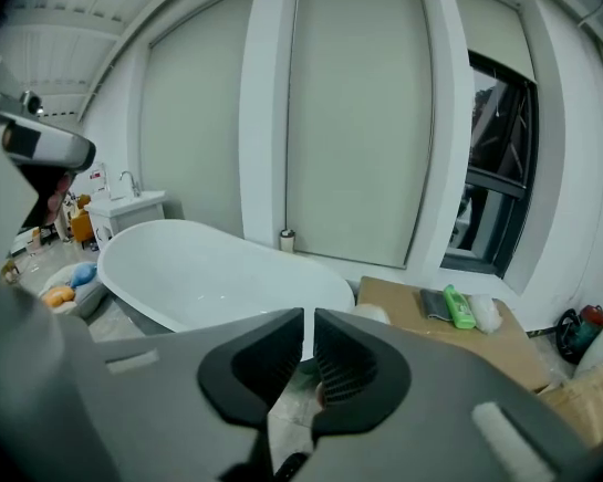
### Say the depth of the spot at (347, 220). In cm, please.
95.2

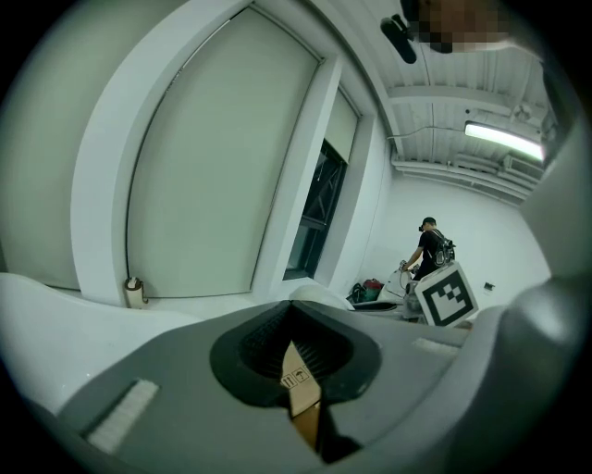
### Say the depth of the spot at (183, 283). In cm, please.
66.7

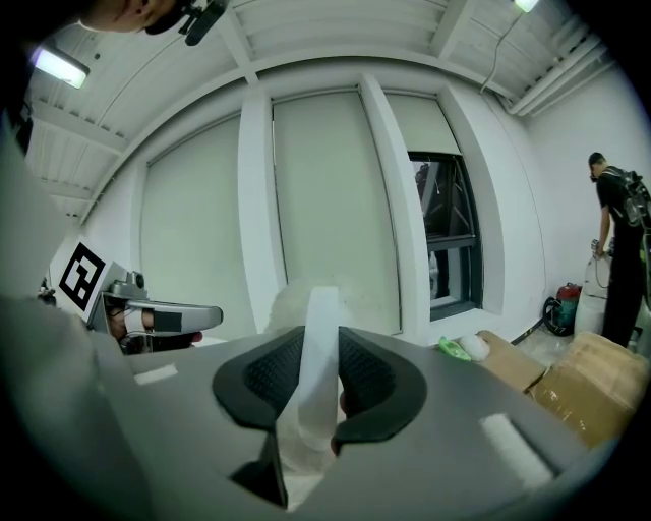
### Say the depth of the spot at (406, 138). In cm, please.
100.3

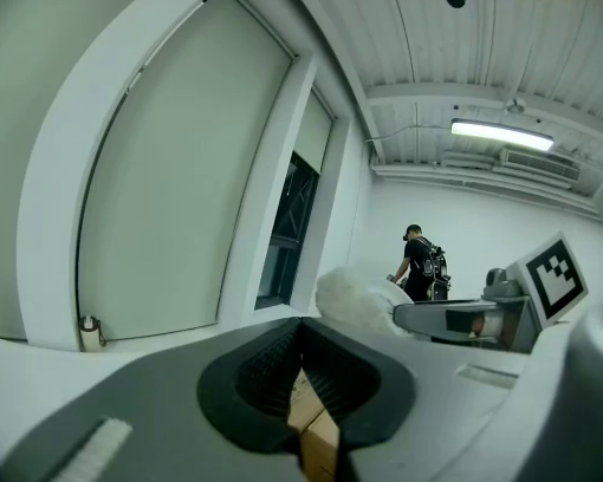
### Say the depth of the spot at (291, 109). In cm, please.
101.1

